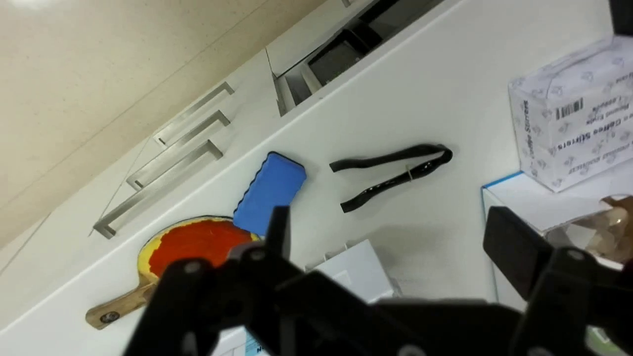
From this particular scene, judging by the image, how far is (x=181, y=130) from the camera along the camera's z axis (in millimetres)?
906

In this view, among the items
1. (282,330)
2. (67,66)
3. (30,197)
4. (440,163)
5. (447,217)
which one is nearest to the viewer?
(282,330)

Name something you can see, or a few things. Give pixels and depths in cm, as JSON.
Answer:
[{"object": "blue sponge", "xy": [270, 193], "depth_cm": 44.6}, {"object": "red paddle", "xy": [198, 247], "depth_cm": 48.1}, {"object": "coffee stirrer box", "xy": [573, 118], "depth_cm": 42.0}]

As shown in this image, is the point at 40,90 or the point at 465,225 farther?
the point at 40,90

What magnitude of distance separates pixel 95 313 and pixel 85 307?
0.03 metres

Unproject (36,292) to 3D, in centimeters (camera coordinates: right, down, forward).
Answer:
(-40.3, 16.2, 52.0)

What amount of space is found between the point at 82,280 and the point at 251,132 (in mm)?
303

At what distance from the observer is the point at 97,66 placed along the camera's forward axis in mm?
1174

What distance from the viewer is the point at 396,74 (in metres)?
0.42

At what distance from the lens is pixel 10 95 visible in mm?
1171

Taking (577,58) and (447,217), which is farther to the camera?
(447,217)

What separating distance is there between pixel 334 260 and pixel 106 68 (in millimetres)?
1097

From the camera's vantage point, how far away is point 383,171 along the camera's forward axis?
0.48m

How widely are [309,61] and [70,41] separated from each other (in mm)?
855

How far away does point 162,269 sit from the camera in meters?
0.49

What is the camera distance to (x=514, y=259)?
13.6cm

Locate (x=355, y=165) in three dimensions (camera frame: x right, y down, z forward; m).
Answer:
(0.047, -0.017, 0.459)

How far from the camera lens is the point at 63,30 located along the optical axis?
1107mm
